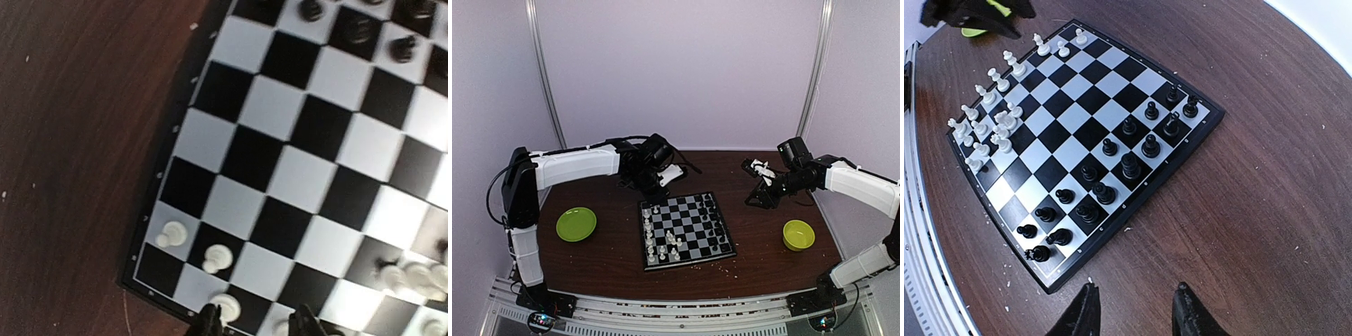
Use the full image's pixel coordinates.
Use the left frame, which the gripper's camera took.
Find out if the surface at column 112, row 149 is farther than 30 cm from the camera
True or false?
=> False.
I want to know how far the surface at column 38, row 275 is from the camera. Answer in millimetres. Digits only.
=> 255
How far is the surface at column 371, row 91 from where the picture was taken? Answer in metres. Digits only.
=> 0.159
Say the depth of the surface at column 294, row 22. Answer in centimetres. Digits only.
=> 16.8
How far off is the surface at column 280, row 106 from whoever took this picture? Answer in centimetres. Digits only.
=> 17.4
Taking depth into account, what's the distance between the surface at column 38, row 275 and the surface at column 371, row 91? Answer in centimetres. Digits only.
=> 32.7
